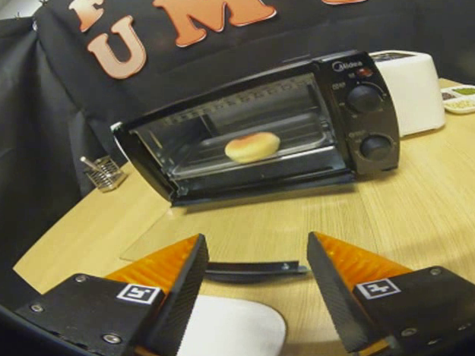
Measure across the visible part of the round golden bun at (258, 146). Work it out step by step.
True size ≈ 7.3 cm
Opposite edges: (226, 154), (279, 141)
Size in pixels = sqrt((279 - 226)^2 + (154 - 141)^2) = 55 px
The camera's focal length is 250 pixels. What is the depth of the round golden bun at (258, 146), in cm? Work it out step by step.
Depth = focal length * true size / size in pixels = 250 * 7.3 / 55 = 33.2 cm
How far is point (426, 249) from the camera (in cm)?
15.9
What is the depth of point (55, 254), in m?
0.406
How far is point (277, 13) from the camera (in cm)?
68.5
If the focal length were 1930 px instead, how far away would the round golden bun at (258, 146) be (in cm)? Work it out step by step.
Depth = focal length * true size / size in pixels = 1930 * 7.3 / 55 = 256.2 cm
